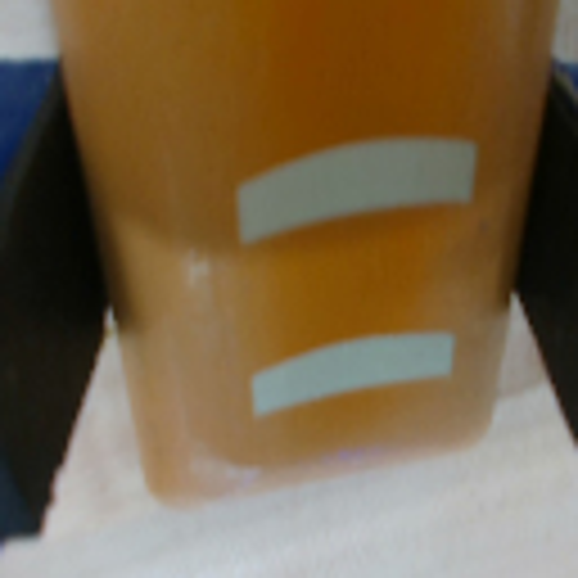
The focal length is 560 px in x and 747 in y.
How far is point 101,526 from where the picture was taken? around 4.5 inches
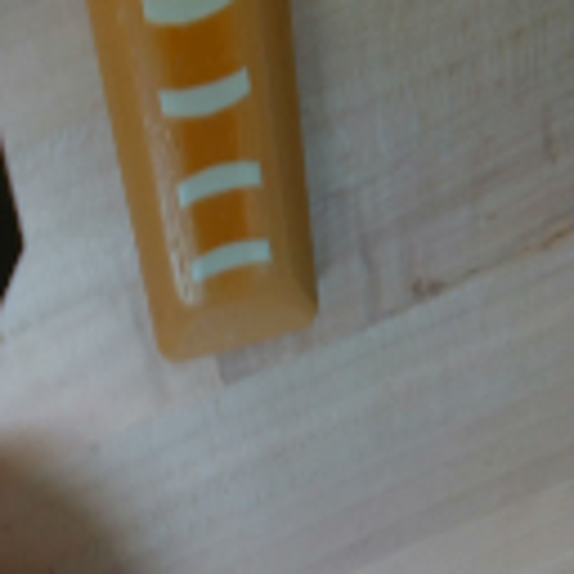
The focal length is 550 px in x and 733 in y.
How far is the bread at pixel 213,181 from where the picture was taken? around 5.8 inches
